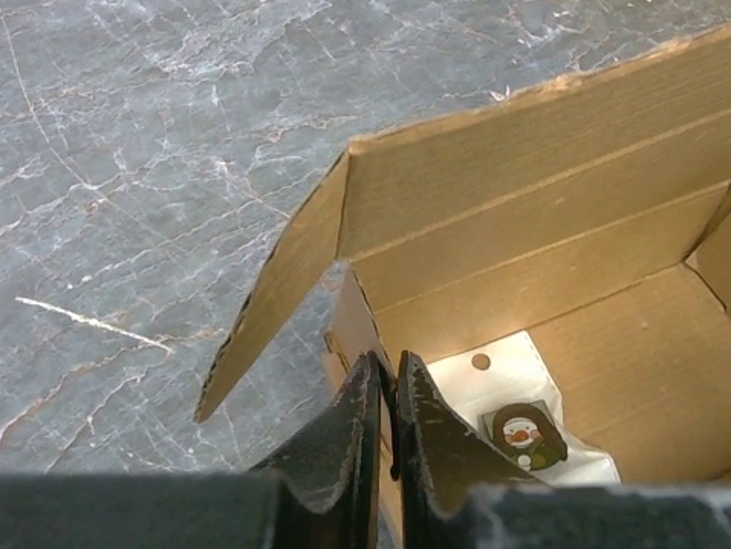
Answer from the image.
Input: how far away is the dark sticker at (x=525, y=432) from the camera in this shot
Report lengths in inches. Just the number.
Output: 8.9
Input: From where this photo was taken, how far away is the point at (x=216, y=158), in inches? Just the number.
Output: 11.3
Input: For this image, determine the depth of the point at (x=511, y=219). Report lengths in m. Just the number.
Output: 0.172
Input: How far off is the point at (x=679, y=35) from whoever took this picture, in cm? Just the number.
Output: 33.6
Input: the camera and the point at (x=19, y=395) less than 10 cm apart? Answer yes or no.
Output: no
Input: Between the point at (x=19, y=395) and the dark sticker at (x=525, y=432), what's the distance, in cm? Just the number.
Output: 19.6
